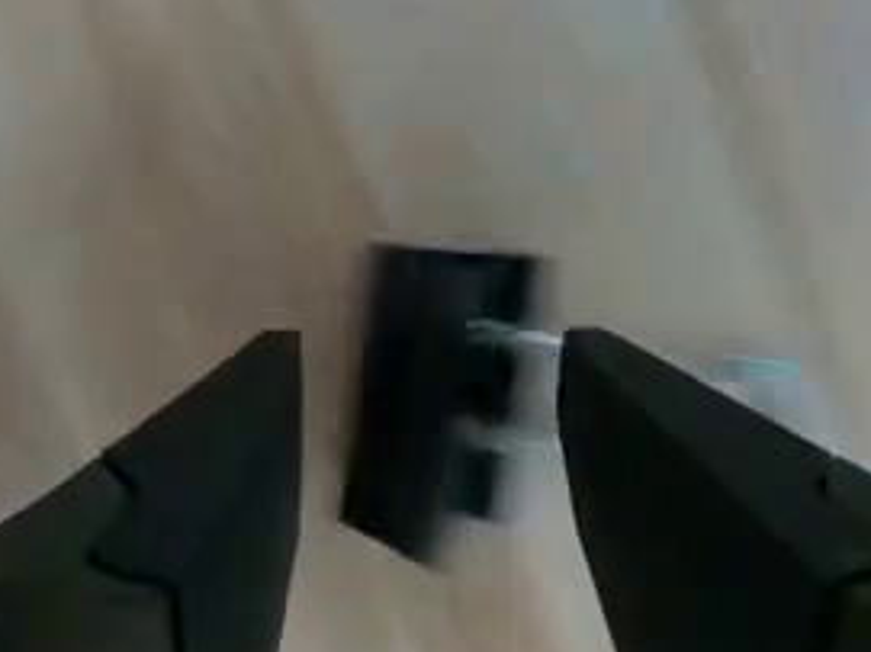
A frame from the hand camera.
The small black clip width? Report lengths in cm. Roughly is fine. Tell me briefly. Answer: Around 2 centimetres, I'd say.
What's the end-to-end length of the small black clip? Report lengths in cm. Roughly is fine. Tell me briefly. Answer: 4 centimetres or so.
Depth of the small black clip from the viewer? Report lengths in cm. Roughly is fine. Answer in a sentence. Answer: The depth is 12 centimetres.
